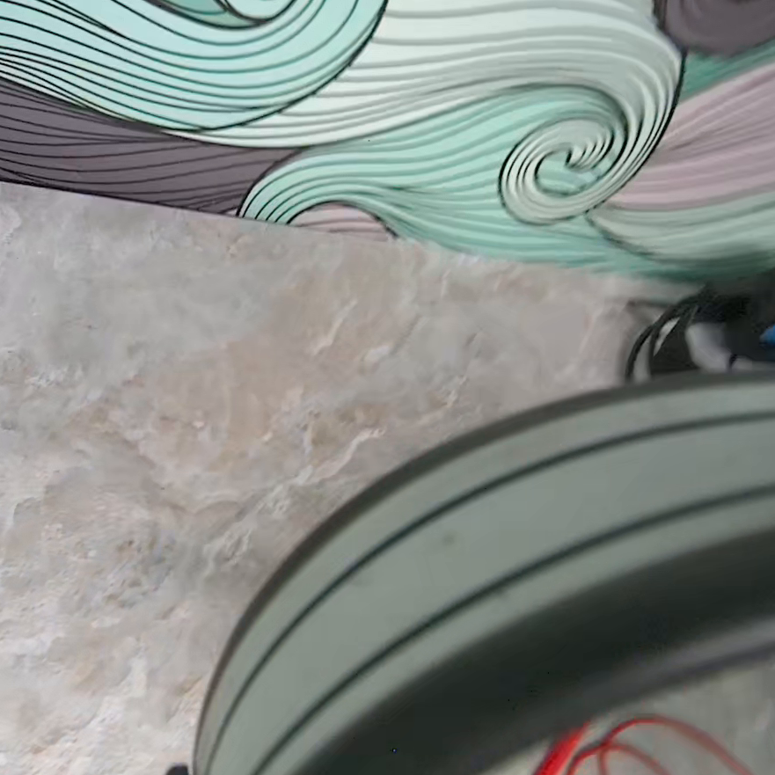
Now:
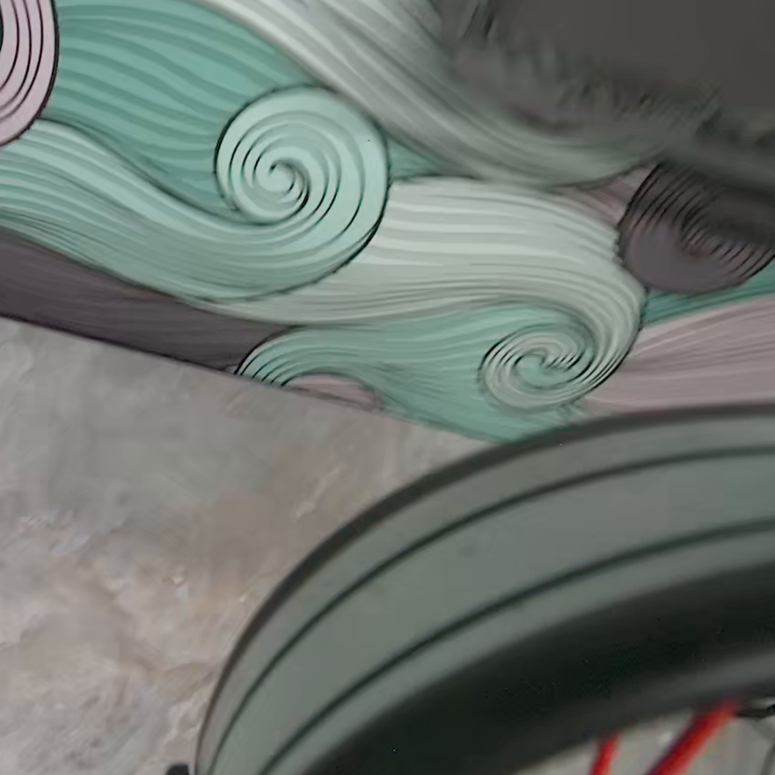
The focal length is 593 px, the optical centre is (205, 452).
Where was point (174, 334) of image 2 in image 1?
[167, 178]
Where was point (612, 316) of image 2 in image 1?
[645, 91]
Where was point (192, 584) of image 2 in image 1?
[213, 427]
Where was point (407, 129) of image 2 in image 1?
out of view
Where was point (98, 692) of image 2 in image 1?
[130, 537]
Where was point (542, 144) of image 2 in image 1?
out of view
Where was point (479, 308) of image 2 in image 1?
[498, 102]
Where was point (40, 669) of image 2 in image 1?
[68, 520]
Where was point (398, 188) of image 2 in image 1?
out of view
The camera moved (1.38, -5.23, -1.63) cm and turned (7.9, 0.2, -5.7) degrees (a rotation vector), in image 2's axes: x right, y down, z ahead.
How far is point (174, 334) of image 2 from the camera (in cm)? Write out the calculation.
In image 1: (167, 178)
Lens distortion: small, but non-square pixels can throw off triangulation
Depth ≈ 60.1 cm
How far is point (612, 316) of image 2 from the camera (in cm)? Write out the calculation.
In image 1: (645, 91)
Lens distortion: small, but non-square pixels can throw off triangulation
Depth ≈ 51.4 cm
